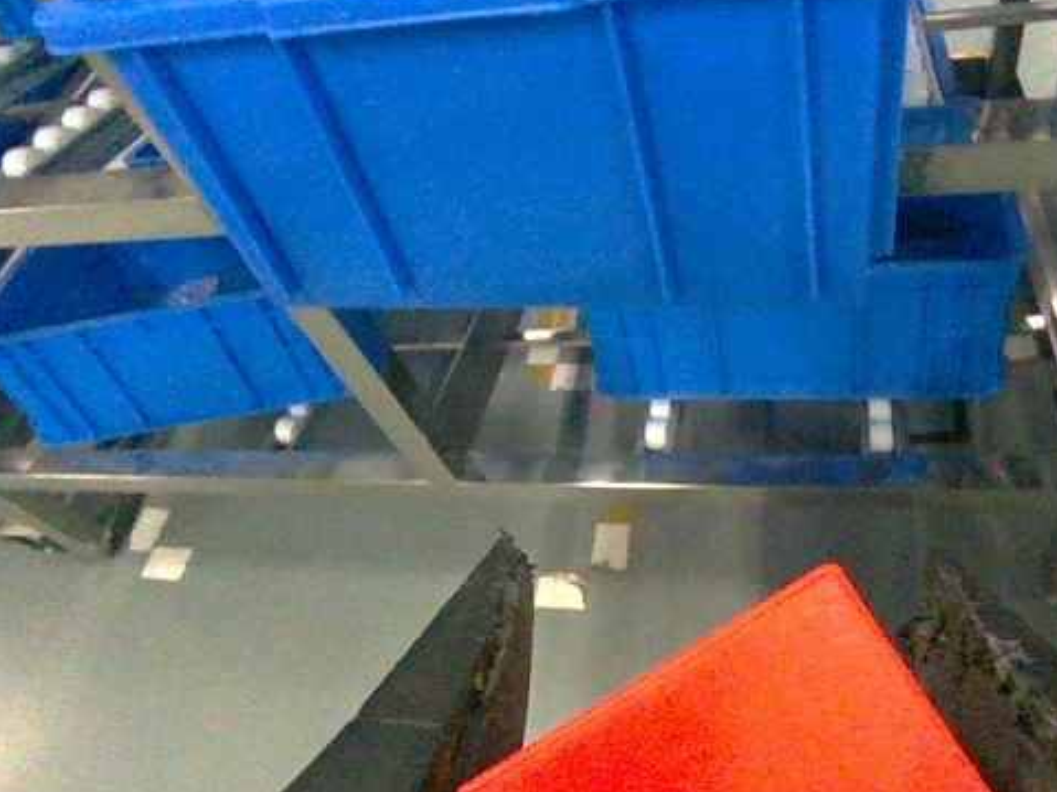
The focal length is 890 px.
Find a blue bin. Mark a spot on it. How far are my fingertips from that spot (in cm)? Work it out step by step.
Where the fingertips would meet: pixel (727, 579), depth ≈ 10.1 cm
Blue bin: pixel (517, 71), depth ≈ 33.9 cm
Ahead = object depth - fingertip depth = 33.9 - 10.1 = 23.8 cm
Right of the fingertips ≈ -5.9 cm
Down from the fingertips ≈ -14.1 cm
Distance = √(ahead² + right² + down²) = √(23.8² + (-5.9)² + (-14.1)²) = 28.3 cm
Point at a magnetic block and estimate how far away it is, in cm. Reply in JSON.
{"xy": [760, 753], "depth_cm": 6.7}
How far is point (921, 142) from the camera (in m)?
0.486
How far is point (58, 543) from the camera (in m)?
1.219
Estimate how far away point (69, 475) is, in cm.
105.5
